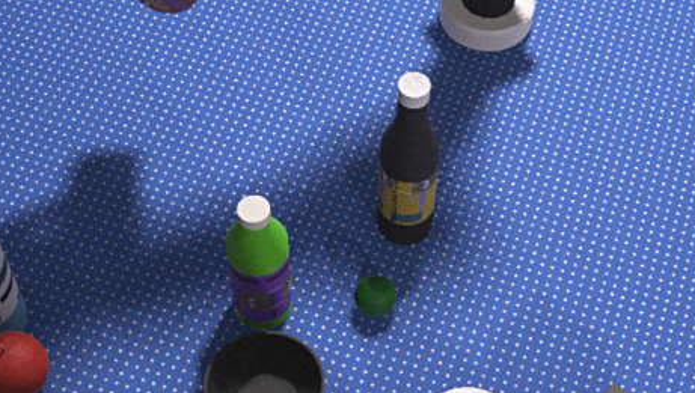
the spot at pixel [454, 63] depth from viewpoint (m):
1.5
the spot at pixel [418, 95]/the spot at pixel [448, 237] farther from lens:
spot at pixel [448, 237]
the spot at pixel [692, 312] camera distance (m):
1.3
